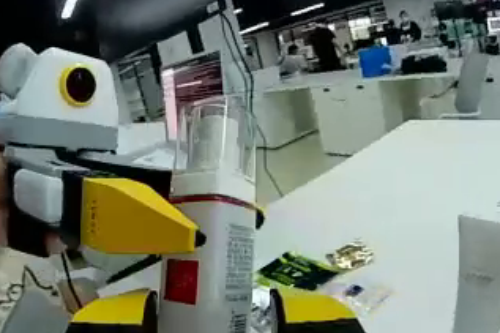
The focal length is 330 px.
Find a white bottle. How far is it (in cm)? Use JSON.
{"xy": [207, 284], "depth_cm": 10.1}
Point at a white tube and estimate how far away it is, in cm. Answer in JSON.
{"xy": [491, 246], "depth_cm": 16.4}
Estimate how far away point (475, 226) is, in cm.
17.6
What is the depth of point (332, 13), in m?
5.217
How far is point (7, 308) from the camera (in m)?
0.575
